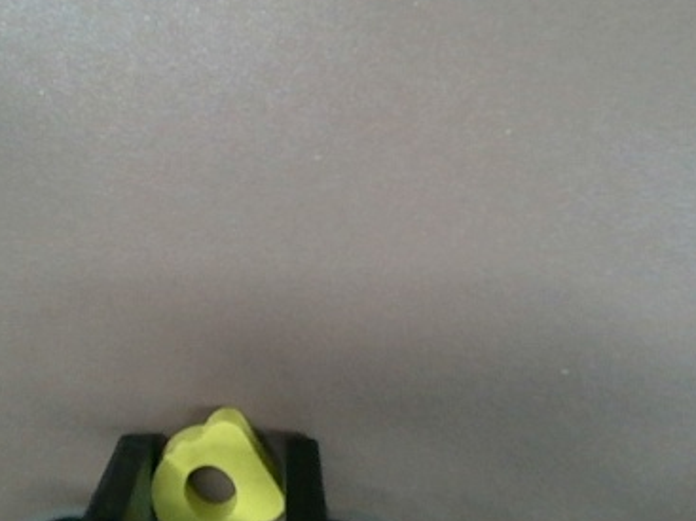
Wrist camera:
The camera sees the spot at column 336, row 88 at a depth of 15cm.
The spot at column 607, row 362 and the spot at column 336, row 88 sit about 8cm from each other.
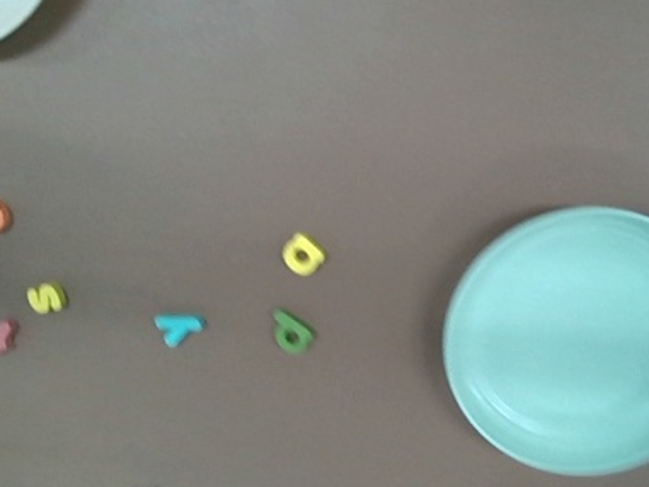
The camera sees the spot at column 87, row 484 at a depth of 57cm.
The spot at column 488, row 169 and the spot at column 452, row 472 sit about 24cm from each other.
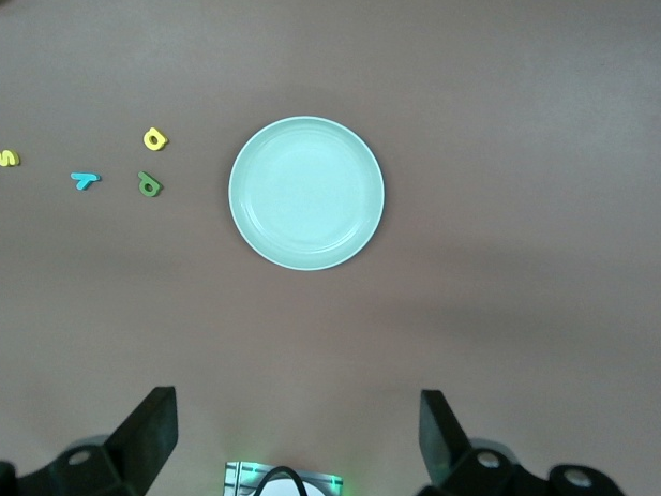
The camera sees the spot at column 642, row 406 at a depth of 64cm.
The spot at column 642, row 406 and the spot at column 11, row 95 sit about 100cm from each other.
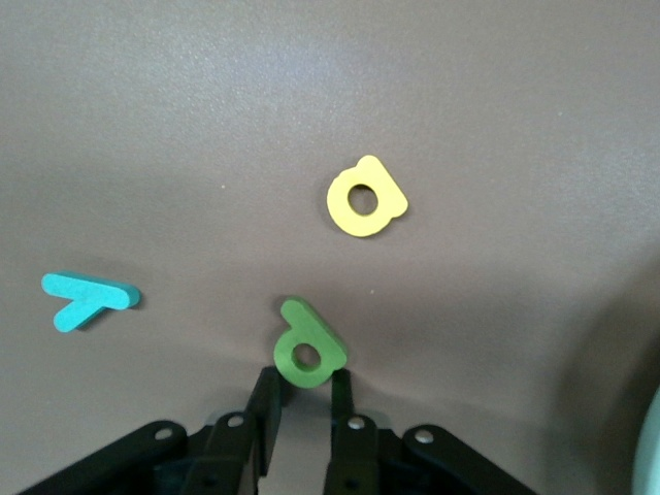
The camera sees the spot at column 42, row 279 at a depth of 15cm.
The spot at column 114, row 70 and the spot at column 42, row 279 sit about 8cm from each other.
